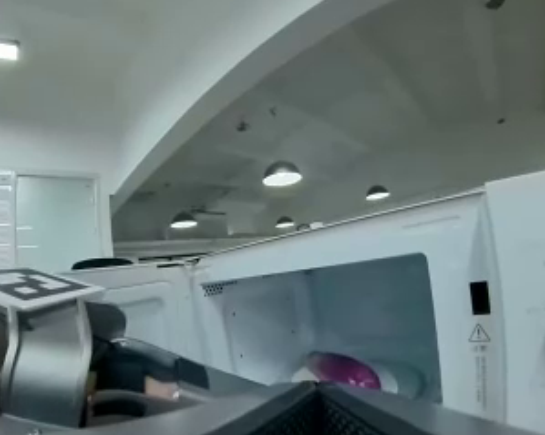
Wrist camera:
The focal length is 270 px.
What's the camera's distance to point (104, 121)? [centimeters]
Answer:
Close to 307.4 centimeters.
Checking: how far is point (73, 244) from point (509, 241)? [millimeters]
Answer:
3525 millimeters
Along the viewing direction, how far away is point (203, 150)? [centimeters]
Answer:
Its depth is about 417.1 centimeters.
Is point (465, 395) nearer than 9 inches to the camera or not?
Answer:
Yes.
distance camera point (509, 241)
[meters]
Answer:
Somewhere near 0.110 meters.
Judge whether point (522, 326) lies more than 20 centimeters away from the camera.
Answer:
No.
